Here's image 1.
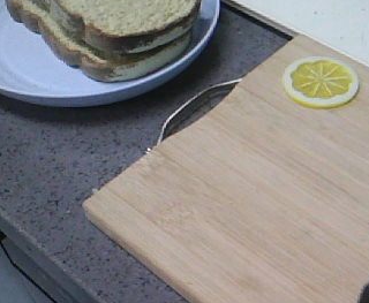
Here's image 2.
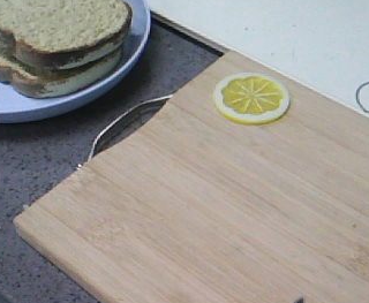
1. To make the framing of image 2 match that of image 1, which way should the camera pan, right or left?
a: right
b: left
b
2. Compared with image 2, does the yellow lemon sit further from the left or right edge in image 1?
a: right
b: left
b
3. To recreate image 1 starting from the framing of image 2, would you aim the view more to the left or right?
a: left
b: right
a
